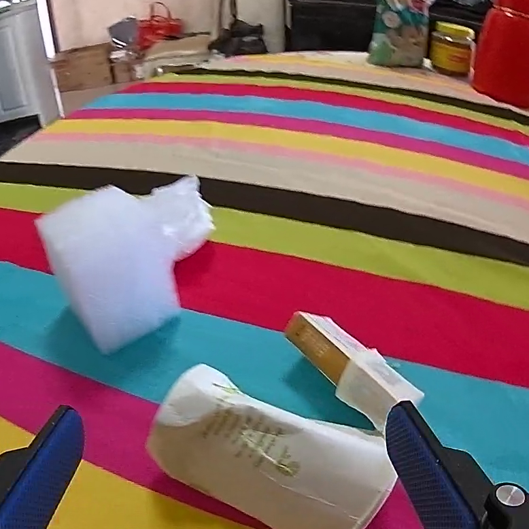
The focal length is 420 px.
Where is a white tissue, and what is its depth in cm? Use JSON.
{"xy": [111, 253], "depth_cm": 19.6}
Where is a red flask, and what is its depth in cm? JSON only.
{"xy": [515, 69], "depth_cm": 52.4}
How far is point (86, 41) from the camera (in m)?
3.424
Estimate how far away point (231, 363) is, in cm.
21.8
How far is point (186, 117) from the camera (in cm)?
48.2
